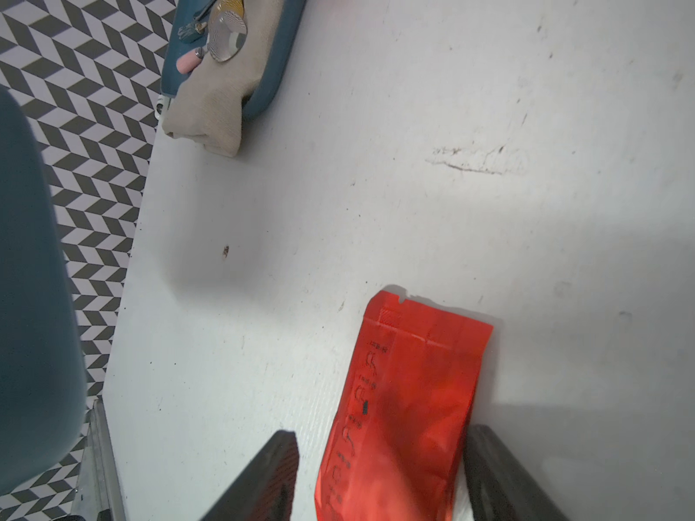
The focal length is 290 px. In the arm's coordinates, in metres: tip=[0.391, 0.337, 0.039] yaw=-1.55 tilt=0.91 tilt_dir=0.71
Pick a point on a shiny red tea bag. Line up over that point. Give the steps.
Shiny red tea bag: at (416, 383)
Going straight down, the gripper lands at: (376, 426)
Gap right in the image ≈ 0.014 m
Gap up in the image ≈ 0.015 m
Image right, in the arm's axes = (cos(yaw), sin(yaw)) = (cos(-1.55), sin(-1.55)) = (0.021, -1.000)
Image up, in the arm's axes = (-sin(yaw), cos(yaw)) = (1.000, 0.021)
Move = gap right · image right + gap up · image up = 0.014 · (0.021, -1.000) + 0.015 · (1.000, 0.021) = (0.015, -0.014) m
New position = tip + move = (0.391, 0.337) + (0.015, -0.014) = (0.406, 0.323) m
Distance to move = √(0.015² + (-0.014)²) = 0.021 m
Lined up to begin with (within 0.02 m)? 0.021 ≥ 0.02, so no
